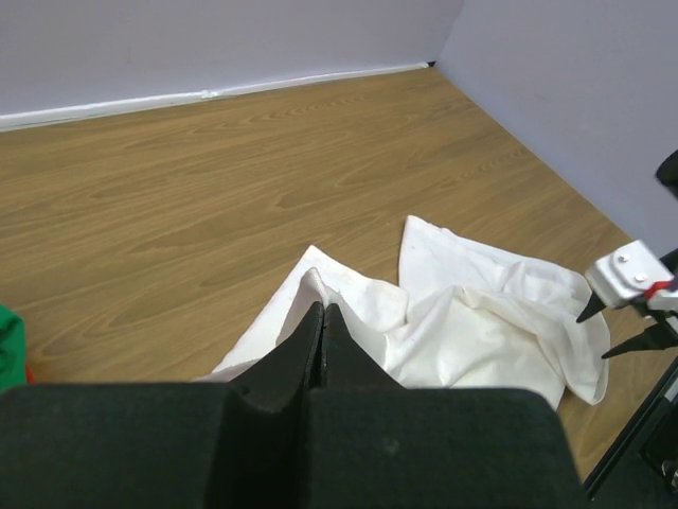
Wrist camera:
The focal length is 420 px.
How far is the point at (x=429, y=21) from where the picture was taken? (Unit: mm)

The depth is 851 mm.

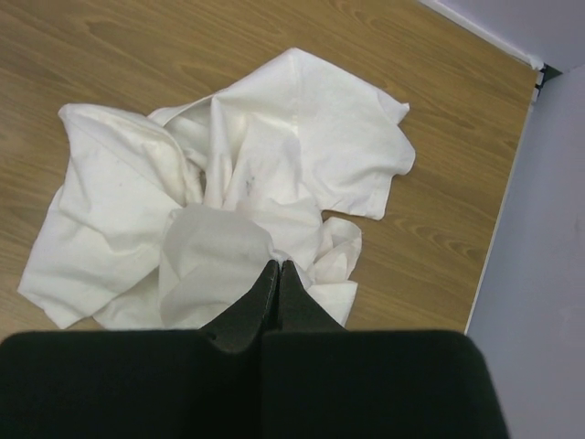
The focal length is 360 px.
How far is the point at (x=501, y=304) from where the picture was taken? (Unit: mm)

The depth is 473 mm.

